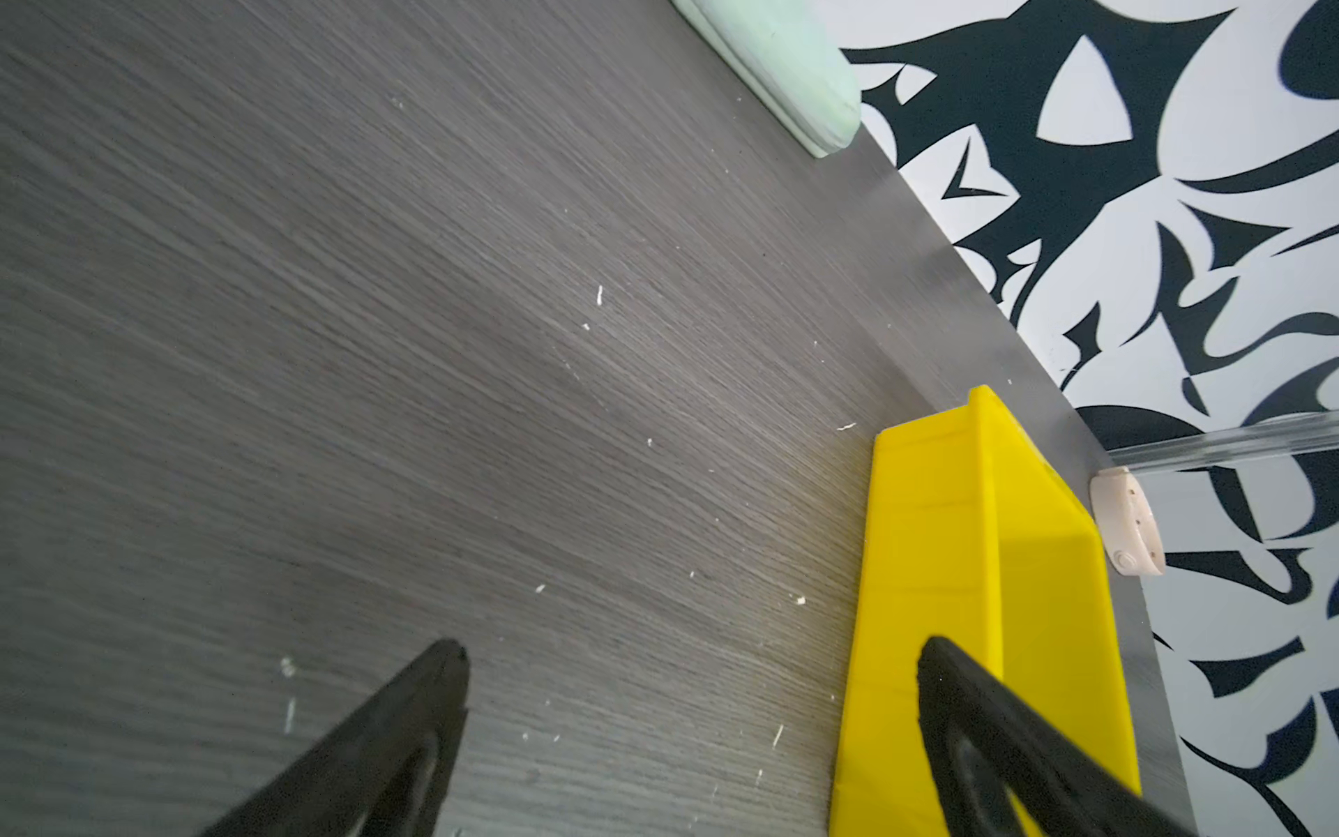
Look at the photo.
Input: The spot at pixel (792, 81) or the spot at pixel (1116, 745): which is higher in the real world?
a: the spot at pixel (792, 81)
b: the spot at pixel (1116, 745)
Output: b
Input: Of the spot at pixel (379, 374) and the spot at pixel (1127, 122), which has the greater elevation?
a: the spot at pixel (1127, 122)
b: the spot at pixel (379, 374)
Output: a
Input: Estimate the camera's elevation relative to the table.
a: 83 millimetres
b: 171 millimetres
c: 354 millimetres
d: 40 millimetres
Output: b
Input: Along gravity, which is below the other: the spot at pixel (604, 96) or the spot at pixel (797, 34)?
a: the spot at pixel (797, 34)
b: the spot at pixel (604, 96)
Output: b
